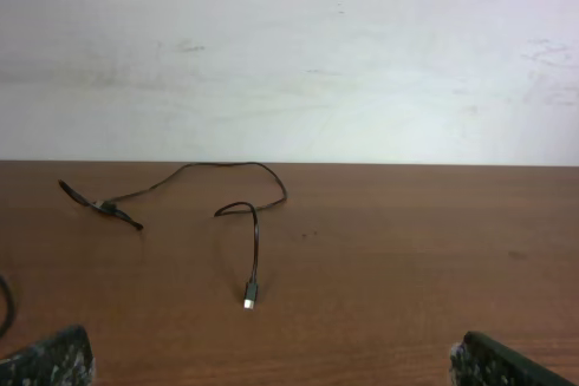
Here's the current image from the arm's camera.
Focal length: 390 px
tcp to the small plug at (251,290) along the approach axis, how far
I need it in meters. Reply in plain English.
The gripper's remaining advance to be level with the small plug at (251,290) is 0.217 meters.
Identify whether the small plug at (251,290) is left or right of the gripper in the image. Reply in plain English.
Relative to the gripper, the small plug at (251,290) is on the left.
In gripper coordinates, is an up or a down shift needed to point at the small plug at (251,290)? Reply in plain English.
In the tool frame, pointing straight at the small plug at (251,290) requires the gripper to move down.
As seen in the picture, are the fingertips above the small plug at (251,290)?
No.
